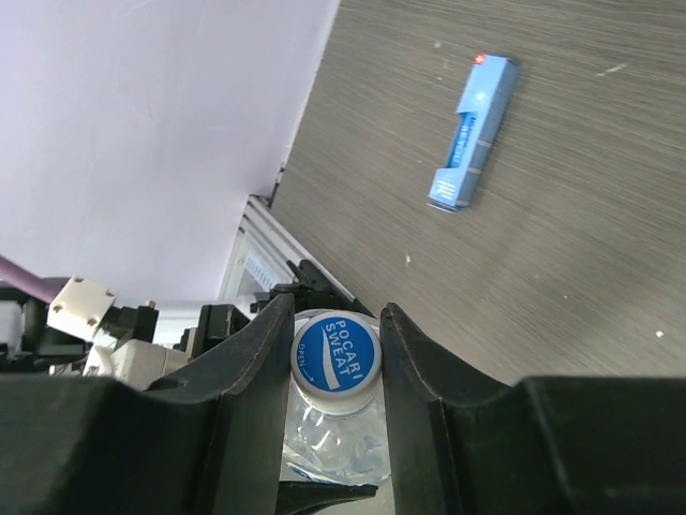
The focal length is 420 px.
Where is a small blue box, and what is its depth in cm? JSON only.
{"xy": [494, 75], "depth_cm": 42.8}
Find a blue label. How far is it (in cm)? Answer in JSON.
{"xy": [337, 351], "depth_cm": 12.8}
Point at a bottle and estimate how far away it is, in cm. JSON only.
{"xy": [334, 437], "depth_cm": 14.9}
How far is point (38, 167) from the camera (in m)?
0.59
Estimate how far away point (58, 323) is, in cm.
16.1
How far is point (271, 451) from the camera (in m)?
0.10
